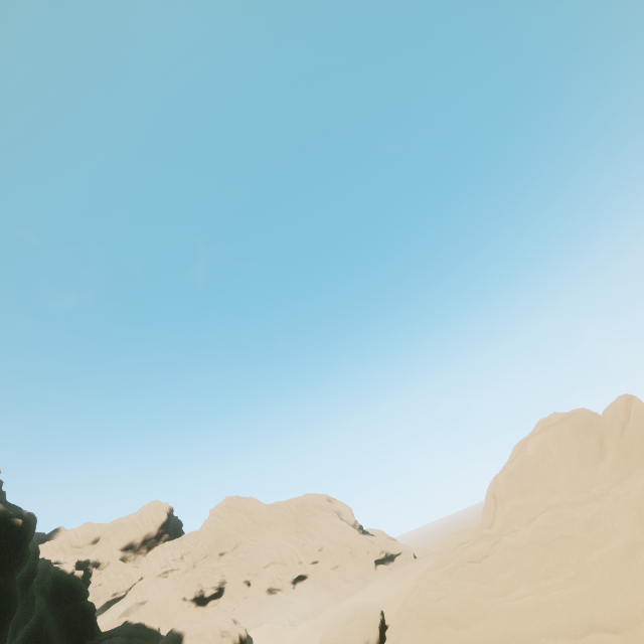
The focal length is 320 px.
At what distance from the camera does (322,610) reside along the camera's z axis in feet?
164

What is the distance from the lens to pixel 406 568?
51844 millimetres

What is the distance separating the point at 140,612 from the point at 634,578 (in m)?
75.2

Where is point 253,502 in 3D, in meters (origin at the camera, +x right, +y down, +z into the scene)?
(-16.24, 42.56, 75.88)

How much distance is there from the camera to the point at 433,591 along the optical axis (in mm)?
15562

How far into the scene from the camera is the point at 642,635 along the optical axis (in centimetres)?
1007

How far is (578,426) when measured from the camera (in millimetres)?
16688

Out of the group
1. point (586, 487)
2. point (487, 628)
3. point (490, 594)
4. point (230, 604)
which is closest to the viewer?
point (487, 628)

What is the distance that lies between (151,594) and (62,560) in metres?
22.2

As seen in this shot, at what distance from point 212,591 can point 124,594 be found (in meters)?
17.3

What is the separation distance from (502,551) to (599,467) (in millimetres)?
6042

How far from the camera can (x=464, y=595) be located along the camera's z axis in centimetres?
1419

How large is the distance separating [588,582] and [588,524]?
219 cm

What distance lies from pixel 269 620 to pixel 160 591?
23.0m

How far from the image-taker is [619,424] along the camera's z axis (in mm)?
14992

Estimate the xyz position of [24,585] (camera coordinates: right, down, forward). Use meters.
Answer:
(-24.37, 21.57, 26.39)

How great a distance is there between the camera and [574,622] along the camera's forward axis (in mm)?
11234

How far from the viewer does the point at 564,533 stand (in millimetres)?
13758

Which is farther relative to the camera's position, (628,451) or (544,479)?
(544,479)

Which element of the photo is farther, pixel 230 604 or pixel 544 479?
pixel 230 604

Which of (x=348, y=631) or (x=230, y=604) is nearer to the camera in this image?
(x=348, y=631)

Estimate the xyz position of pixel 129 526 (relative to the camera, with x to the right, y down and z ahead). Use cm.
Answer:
(-4623, 4913, 7725)

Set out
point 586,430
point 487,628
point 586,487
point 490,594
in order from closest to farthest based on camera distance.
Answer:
point 487,628 < point 490,594 < point 586,487 < point 586,430
